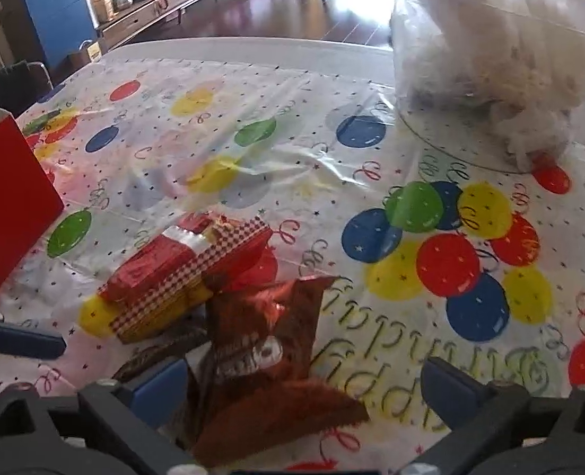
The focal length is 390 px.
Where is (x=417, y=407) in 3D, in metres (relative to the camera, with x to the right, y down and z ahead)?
(0.066, 0.090, 0.189)

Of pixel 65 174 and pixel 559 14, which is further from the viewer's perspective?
pixel 65 174

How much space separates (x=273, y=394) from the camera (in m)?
0.16

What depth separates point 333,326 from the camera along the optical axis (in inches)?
8.89

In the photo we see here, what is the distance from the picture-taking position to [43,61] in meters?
1.80

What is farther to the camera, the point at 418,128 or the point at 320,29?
the point at 320,29

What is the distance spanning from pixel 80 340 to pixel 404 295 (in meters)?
0.21

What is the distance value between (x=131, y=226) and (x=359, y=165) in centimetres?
19.0

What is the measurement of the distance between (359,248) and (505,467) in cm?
21.4

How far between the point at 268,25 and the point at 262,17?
8.07 inches

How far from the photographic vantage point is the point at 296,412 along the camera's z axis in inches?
6.25

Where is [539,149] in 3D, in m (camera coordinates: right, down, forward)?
(0.204, -0.078, 0.277)

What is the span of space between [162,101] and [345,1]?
317.1 centimetres

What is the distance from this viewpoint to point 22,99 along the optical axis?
63.8 cm

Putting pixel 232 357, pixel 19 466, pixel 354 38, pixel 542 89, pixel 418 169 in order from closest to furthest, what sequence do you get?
pixel 19 466
pixel 232 357
pixel 542 89
pixel 418 169
pixel 354 38

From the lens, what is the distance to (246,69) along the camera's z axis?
1.489 ft

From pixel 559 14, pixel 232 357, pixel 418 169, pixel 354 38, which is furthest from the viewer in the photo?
pixel 354 38

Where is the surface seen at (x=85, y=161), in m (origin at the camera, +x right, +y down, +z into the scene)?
(-0.215, -0.082, 0.367)

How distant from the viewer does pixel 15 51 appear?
5.844ft

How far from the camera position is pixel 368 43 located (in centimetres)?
228.3

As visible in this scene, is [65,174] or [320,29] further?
[320,29]

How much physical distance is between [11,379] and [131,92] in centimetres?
37.5

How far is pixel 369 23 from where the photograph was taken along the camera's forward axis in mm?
2535
